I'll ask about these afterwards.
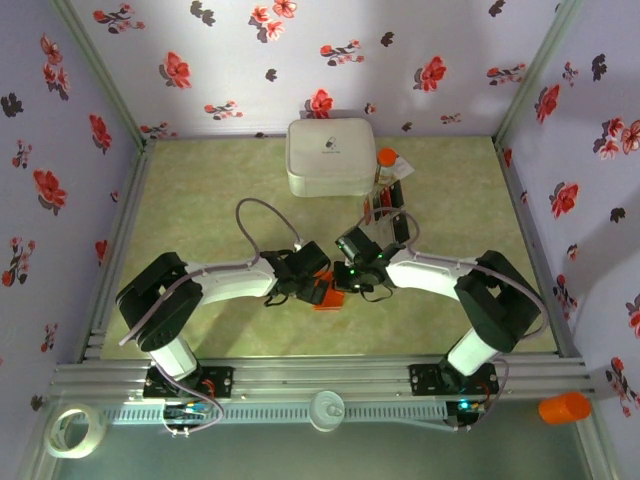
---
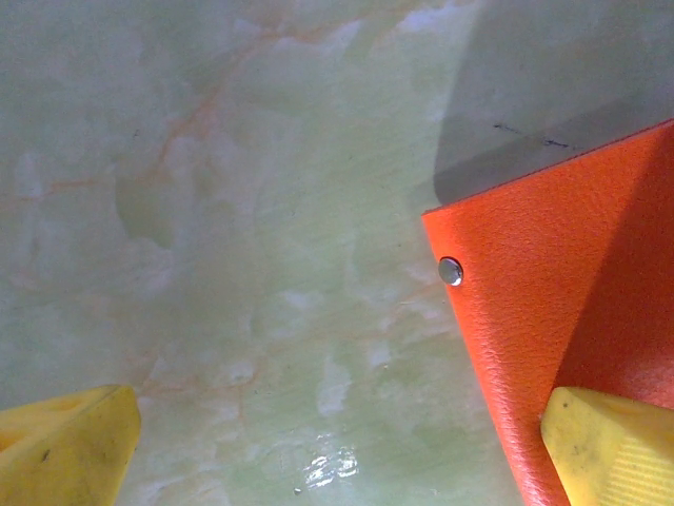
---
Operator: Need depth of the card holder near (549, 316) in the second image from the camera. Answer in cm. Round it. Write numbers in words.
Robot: nine centimetres
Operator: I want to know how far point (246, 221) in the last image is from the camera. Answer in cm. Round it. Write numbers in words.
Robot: ten centimetres
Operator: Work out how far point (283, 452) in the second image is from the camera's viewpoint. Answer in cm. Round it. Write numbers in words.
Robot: eleven centimetres
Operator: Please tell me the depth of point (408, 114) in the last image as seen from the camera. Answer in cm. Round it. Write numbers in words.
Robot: ten centimetres
